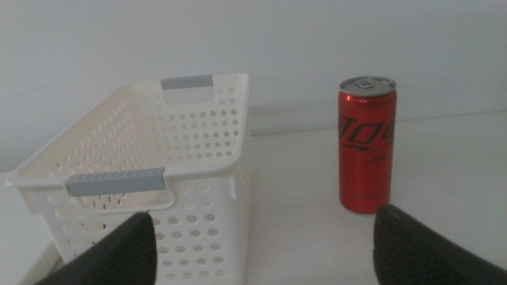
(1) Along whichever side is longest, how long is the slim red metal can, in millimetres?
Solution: 149
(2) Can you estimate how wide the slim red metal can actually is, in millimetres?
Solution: 53
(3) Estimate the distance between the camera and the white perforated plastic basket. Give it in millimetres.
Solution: 535
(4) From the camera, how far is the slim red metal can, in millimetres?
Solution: 352
